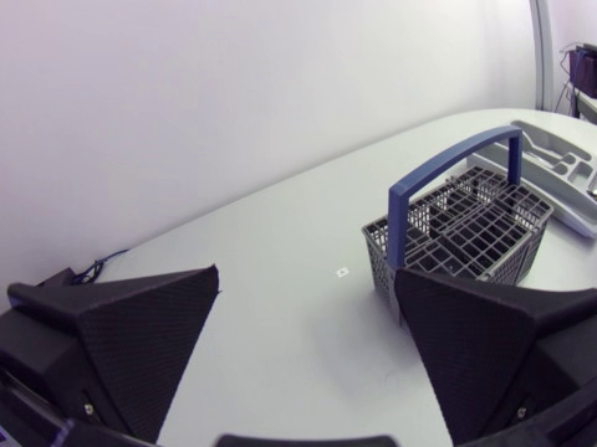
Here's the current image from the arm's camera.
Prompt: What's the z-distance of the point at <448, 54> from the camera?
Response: 707 mm

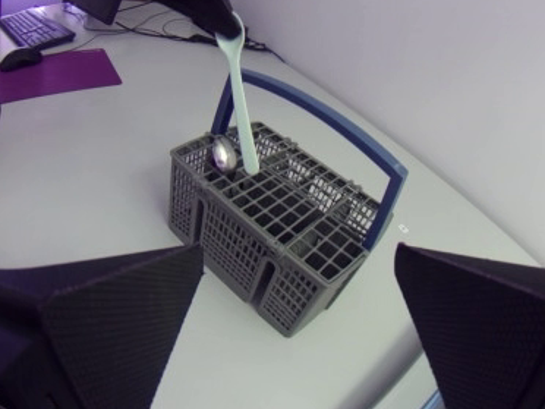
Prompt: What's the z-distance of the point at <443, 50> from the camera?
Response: 625 mm

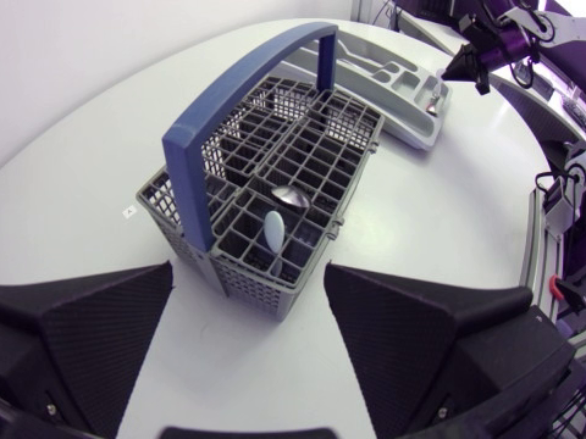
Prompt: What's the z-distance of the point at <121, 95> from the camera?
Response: 465 mm

